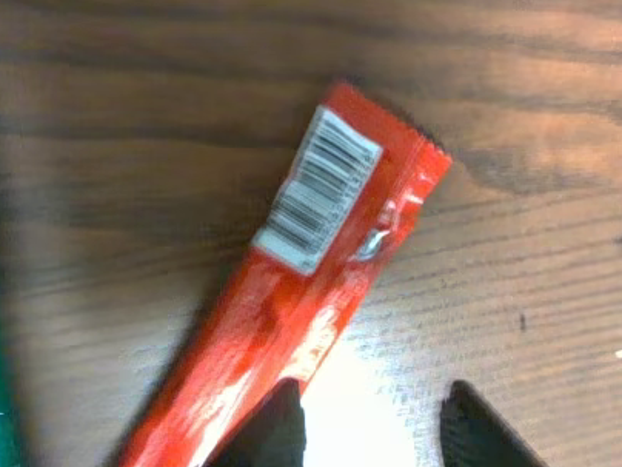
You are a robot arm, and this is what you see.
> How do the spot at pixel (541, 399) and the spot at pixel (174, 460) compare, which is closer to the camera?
the spot at pixel (174, 460)
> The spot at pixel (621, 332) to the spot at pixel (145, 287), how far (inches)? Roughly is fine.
Roughly 5 in in a straight line.
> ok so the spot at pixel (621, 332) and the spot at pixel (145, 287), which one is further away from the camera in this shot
The spot at pixel (621, 332) is the farther one.
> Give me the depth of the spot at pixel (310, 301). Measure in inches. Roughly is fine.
About 4 in from the camera.
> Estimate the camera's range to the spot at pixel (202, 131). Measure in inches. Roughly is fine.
Approximately 4 in.
